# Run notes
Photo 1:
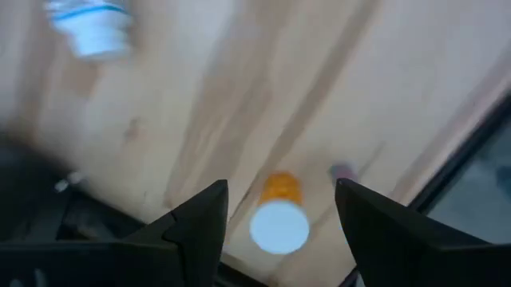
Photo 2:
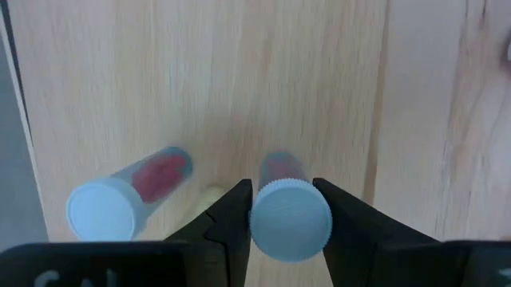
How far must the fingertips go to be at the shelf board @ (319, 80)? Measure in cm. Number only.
6.1

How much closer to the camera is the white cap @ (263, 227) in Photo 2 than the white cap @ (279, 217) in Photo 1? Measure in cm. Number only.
11.4

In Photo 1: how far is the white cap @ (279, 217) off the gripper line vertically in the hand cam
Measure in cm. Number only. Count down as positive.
+5.9

